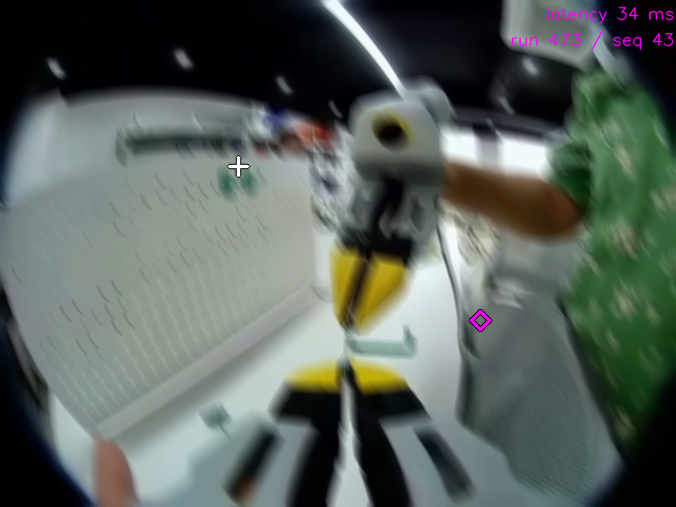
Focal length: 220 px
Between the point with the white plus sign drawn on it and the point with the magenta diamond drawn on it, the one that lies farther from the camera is the point with the magenta diamond drawn on it.
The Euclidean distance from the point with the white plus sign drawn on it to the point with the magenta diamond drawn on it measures 104.1 cm.
